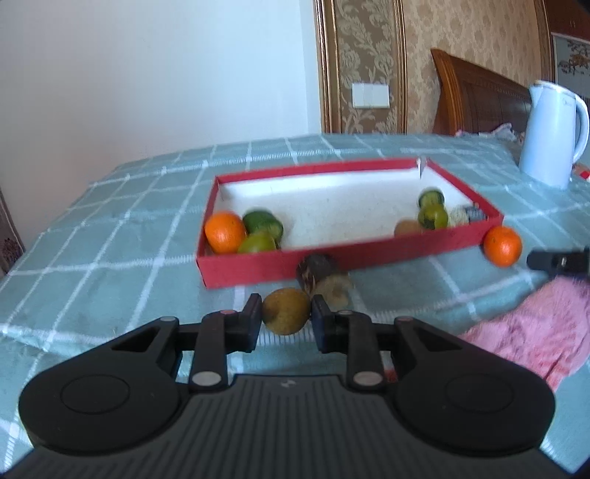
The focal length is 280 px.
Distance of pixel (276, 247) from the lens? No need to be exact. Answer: About 226 mm.
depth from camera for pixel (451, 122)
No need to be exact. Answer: Pixel (451, 122) sits about 1001 mm away.
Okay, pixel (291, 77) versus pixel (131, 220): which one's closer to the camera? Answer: Pretty sure it's pixel (131, 220).
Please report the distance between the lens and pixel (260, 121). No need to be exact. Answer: Its depth is about 887 mm.
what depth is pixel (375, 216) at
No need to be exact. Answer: I'd say 307 mm.
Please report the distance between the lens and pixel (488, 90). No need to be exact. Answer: The depth is 1069 mm.
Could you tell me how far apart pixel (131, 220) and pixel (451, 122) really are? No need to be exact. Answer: ~1258 mm
